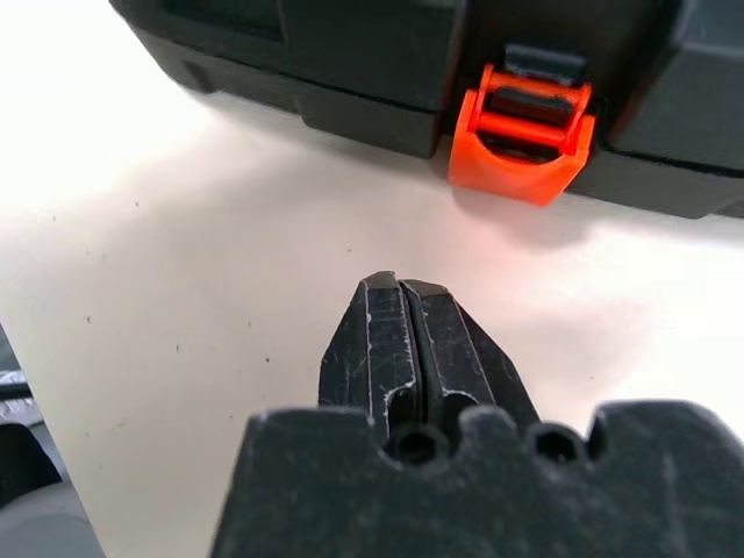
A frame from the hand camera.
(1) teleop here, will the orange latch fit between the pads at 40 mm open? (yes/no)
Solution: Yes
